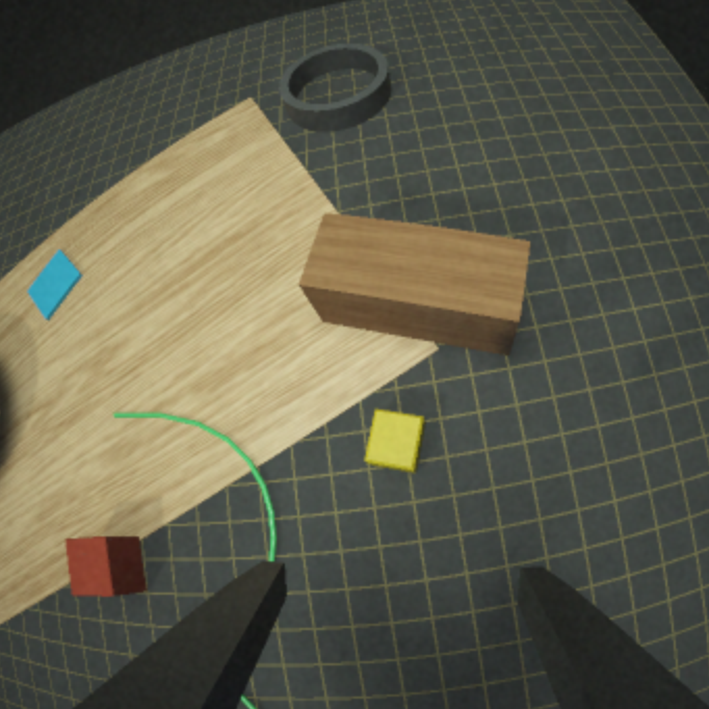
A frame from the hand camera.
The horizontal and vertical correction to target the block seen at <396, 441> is four millimetres left and twenty millimetres up.
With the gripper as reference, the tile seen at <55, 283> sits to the left.
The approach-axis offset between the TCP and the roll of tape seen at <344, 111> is two hundred eight millimetres.
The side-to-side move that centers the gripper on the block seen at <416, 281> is six millimetres right.
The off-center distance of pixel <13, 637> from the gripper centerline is three hundred one millimetres left.
